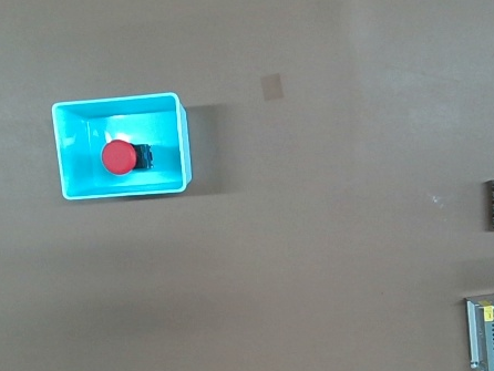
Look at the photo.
The real width of the red button is roughly 0.037 m.
The scene depth at the red button is 0.467 m.
